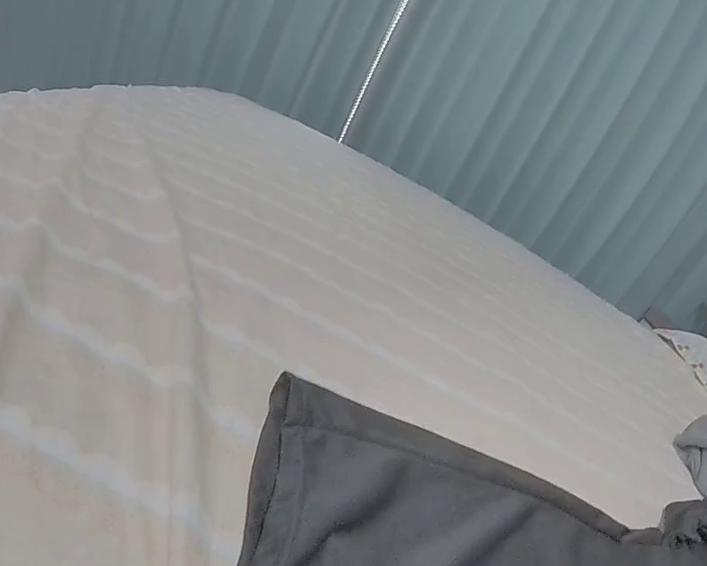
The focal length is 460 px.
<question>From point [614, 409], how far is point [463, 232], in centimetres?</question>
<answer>51.7 cm</answer>
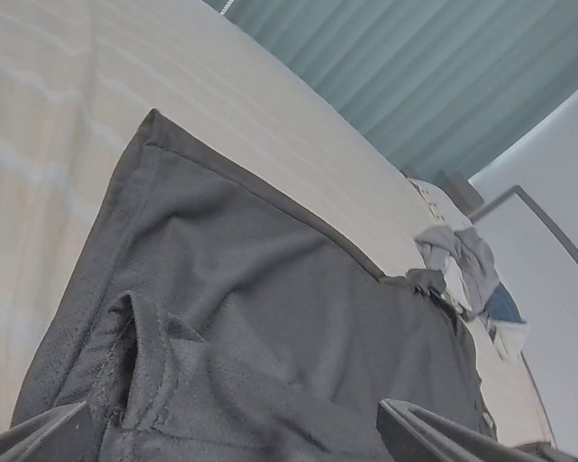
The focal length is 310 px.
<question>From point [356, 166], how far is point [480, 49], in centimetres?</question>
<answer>137.0 cm</answer>
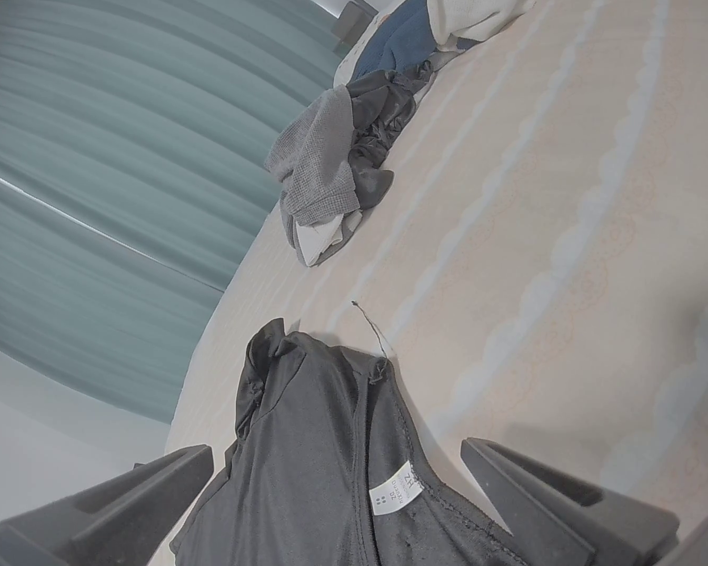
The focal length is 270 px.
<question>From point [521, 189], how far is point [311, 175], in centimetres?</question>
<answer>22.0 cm</answer>
